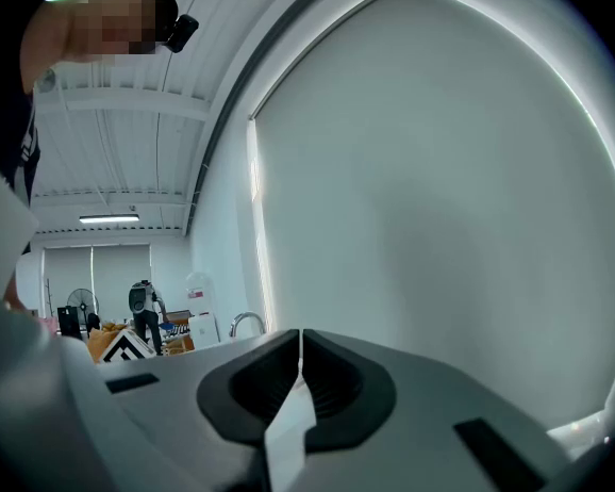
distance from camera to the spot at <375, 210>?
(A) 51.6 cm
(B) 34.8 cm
A
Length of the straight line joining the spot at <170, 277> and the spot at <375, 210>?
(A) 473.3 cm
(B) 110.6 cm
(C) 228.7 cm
A
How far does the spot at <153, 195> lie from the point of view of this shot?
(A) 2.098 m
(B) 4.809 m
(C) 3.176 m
A
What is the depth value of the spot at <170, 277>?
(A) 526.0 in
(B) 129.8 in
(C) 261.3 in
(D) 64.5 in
B
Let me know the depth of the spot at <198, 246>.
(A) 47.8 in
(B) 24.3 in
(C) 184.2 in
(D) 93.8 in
D
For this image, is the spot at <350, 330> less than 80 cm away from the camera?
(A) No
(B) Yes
B
